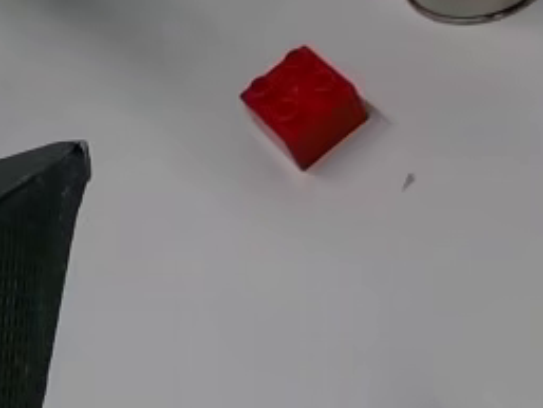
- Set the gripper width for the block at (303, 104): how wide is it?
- 3.1 cm
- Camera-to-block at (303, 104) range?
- 27.3 cm
